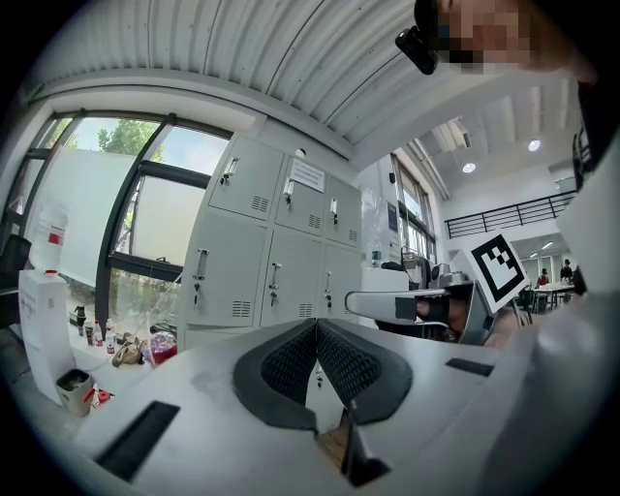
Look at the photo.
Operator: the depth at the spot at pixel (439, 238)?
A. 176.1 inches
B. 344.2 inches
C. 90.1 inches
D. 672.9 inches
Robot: A
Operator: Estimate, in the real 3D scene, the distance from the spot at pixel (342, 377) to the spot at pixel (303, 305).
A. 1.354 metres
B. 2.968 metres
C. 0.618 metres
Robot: C
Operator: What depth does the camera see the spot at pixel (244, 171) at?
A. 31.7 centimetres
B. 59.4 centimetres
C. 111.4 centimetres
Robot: B
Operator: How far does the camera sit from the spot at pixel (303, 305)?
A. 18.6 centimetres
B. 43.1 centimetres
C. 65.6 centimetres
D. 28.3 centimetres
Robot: C
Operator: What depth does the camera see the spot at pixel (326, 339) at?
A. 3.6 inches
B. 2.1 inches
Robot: A
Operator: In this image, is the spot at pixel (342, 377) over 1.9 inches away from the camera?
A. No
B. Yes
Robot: B
